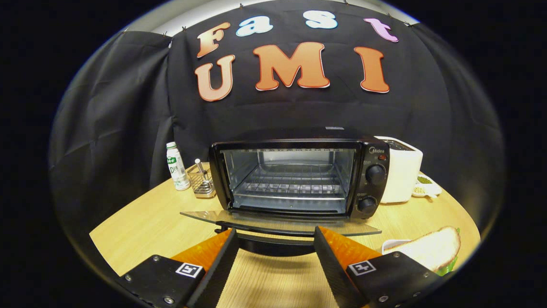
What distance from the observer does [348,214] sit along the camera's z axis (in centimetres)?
25.2

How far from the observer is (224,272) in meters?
0.078

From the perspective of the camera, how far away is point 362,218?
25.7 centimetres

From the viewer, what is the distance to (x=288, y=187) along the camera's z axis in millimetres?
363

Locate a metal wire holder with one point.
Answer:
[202,183]

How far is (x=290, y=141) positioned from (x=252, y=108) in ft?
1.811

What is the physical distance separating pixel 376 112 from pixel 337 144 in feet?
1.771

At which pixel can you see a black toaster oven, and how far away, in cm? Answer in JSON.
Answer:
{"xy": [301, 175], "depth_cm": 41.5}

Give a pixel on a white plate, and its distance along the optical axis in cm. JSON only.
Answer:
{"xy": [392, 244], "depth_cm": 14.9}

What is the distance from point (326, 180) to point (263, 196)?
0.541ft

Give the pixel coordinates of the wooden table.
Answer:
[147, 223]

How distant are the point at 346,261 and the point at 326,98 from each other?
68.7 centimetres

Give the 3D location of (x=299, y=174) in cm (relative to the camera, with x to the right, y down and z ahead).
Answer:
(7.0, 6.4, 41.8)

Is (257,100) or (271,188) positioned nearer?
(271,188)

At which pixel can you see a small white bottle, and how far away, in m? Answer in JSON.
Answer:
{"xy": [176, 166], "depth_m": 0.442}

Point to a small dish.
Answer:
(426, 186)

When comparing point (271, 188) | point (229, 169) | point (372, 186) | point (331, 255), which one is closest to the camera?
point (331, 255)

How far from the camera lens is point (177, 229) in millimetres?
274

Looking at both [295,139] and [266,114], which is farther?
[266,114]

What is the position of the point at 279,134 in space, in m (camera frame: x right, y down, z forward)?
(0.012, -0.047, 0.317)

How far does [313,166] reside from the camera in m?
0.456

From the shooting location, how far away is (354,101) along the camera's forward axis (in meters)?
0.594

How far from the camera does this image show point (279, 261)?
7.73 inches
